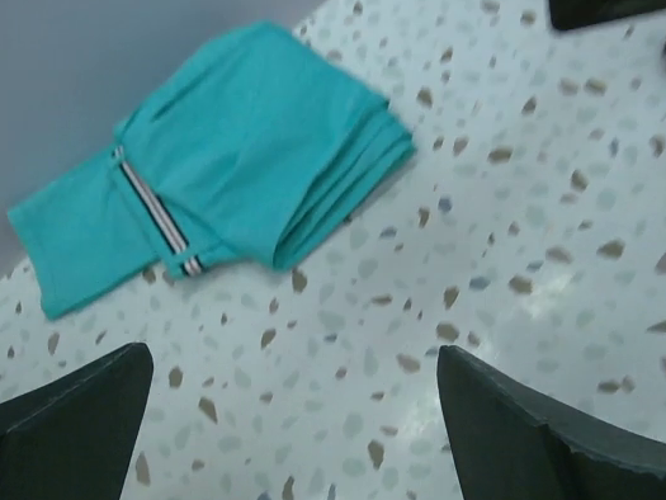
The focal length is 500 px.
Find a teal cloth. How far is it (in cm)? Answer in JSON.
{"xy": [254, 151], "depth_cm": 45.4}
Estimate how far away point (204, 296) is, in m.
0.47
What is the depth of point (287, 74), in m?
0.50
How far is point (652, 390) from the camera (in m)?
0.35
